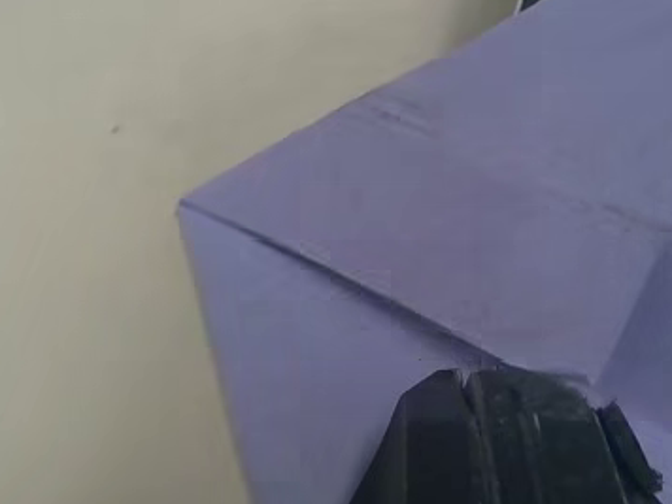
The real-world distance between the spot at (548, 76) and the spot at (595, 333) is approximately 1.5 inches.
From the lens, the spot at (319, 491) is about 3.3 inches away.
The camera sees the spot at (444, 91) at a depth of 4.2 inches.
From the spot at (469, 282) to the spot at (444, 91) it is 1.1 inches.
